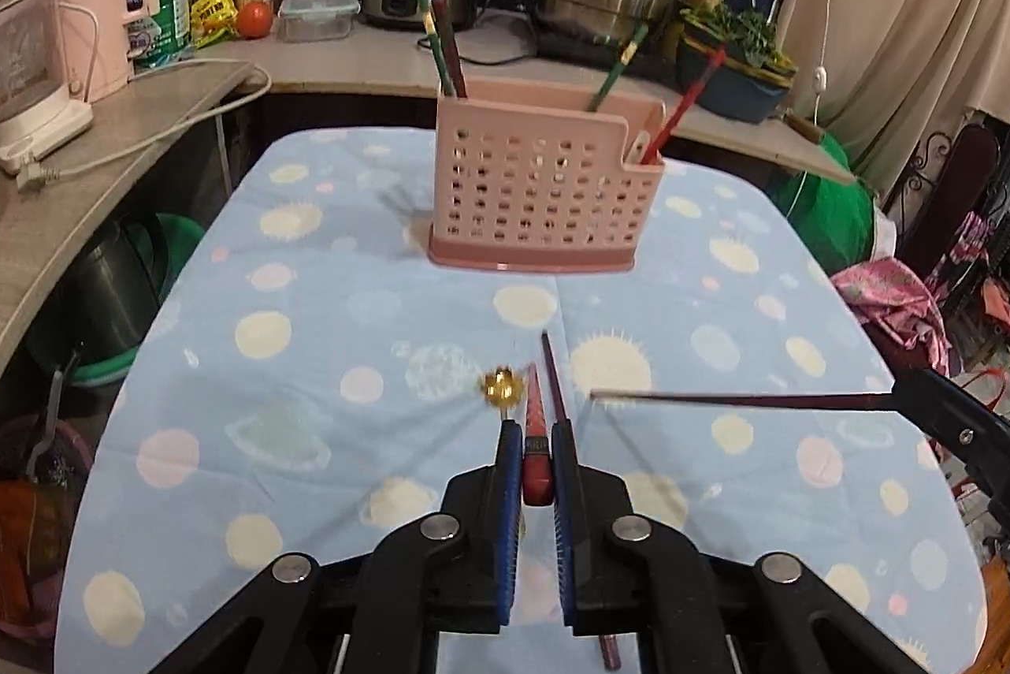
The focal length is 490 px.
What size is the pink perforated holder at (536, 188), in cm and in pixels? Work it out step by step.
True span ≈ 15.9 cm
Opposite edges: (542, 271), (553, 84)
Span in pixels = √((553 - 542)² + (271 - 84)²) = 187 px
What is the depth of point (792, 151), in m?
0.77
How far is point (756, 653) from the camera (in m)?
0.05
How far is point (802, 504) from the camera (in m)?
0.29
